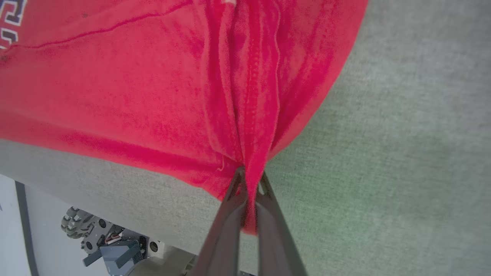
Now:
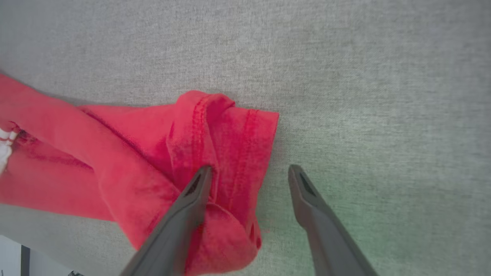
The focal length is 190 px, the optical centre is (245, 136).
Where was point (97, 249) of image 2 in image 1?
[101, 189]
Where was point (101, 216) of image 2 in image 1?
[105, 155]
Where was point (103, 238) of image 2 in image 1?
[108, 178]
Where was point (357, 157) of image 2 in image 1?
[430, 108]
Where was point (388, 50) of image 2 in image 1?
out of view
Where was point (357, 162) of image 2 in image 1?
[428, 113]
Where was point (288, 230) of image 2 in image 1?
[326, 183]
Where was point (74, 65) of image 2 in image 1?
out of view
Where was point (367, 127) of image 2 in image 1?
[451, 72]
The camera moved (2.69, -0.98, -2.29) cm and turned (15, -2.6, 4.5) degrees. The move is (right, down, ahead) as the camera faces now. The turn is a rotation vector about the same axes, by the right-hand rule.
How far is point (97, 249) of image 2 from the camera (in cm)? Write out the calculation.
Same point in image 1: (101, 189)
Lens distortion: too large to triangulate
Depth ≈ 17.8 cm
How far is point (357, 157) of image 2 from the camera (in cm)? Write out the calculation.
Same point in image 1: (430, 108)
Lens distortion: too large to triangulate
Depth ≈ 10.7 cm
